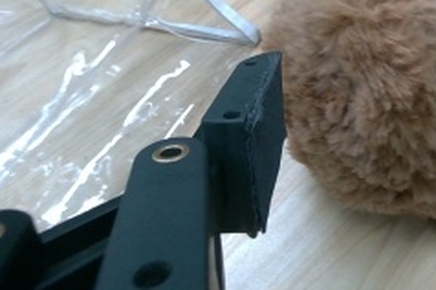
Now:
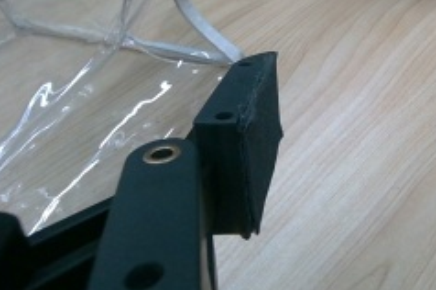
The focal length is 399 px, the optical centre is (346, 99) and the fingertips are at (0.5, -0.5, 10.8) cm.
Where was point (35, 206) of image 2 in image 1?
[72, 173]
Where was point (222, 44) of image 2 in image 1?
[240, 23]
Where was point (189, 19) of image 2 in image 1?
[208, 0]
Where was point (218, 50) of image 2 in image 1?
[236, 28]
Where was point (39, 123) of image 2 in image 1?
[73, 100]
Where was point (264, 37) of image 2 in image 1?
[280, 16]
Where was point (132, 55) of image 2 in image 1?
[157, 35]
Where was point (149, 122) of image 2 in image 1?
[173, 95]
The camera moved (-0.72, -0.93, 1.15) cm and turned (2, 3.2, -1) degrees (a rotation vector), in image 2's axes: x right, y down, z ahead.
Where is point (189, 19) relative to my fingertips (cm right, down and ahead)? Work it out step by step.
In image 1: (208, 0)
Lens distortion: small
With the camera's turn undone = (208, 0) rotated by (-2, -3.2, 1) degrees = (185, 10)
Disparity in y = 10 - 19 = -9 px, too small to triangulate
Depth by eye ≈ 26.1 cm
Right of the camera = (x - centre x) × depth / focal length = (189 - 346) × 26.1 / 399 = -10.3 cm
Down from the camera = (y - centre y) × depth / focal length = (19 - 99) × 26.1 / 399 = -5.2 cm
From the fingertips = (right, down, depth) - fingertips = (-10.3, -5.2, 26.1) - (0.5, -0.5, 10.8) = (-10.8, -4.7, 15.3) cm
Between the fingers? no
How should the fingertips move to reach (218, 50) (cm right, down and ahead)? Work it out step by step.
In image 1: (236, 28)
Lens distortion: small
With the camera's turn undone = (236, 28) rotated by (-2, -3.2, 1) degrees = (213, 39)
Disparity in y = 39 - 50 = -11 px
Pixels from centre = 39 - 99 = -60 px
Depth = (focal length × move down - pixels from centre × move ahead) / disparity = (399 × (-0.93) - (-60) × 1.15) / (-11) = (-371.07 - (-69)) / (-11) = -302.07 / (-11) = 27.5 cm
Right of the camera = (x - centre x) × depth / focal length = (218 - 346) × 27.5 / 399 = -8.8 cm
Down from the camera = (y - centre y) × depth / focal length = (50 - 99) × 27.5 / 399 = -3.4 cm
From the fingertips = (right, down, depth) - fingertips = (-8.8, -3.4, 27.5) - (0.5, -0.5, 10.8) = (-9.3, -2.9, 16.7) cm
Between the fingers? no
